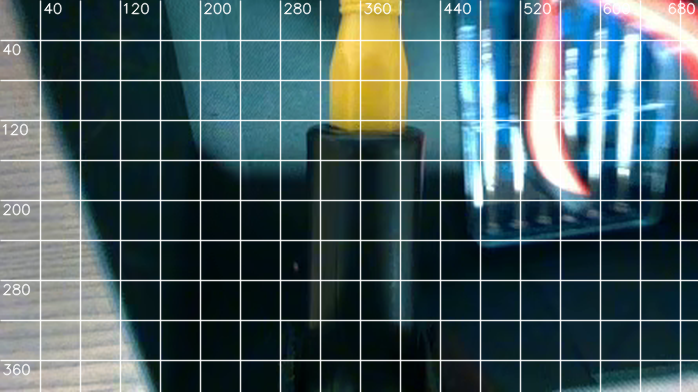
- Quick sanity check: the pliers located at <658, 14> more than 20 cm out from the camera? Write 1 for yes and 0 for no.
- 0
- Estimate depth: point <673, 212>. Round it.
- 20 cm.
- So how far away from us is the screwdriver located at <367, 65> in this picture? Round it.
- 7 cm.
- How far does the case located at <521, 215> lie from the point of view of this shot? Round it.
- 19 cm.
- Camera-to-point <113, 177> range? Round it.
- 12 cm.
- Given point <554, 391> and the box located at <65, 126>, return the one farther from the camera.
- Point <554, 391>.
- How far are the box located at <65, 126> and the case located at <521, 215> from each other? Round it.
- 15 cm.
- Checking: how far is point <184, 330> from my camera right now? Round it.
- 15 cm.
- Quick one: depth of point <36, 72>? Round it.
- 10 cm.
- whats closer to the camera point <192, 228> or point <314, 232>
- Point <314, 232>.
